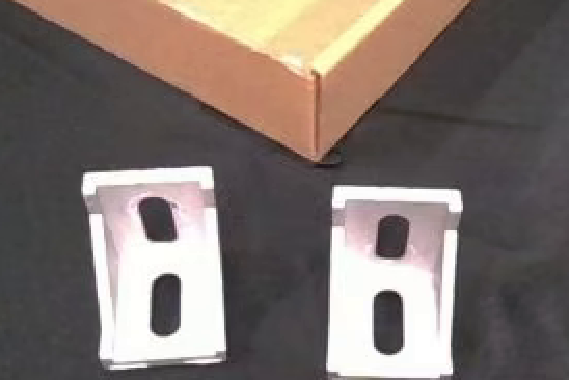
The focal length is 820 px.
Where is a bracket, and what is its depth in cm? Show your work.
Position in the image: (150, 316)
Edges: (148, 171), (162, 363)
Apparent size = √((162 - 148)² + (363 - 171)²) = 193 px
Actual size ≈ 5.5 cm
Distance from the camera = focal length × actual size / apparent size = 820 × 5.5 / 193 = 23.4 cm
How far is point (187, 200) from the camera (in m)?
0.230
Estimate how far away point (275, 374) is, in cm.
23.7
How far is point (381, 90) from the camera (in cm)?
29.9
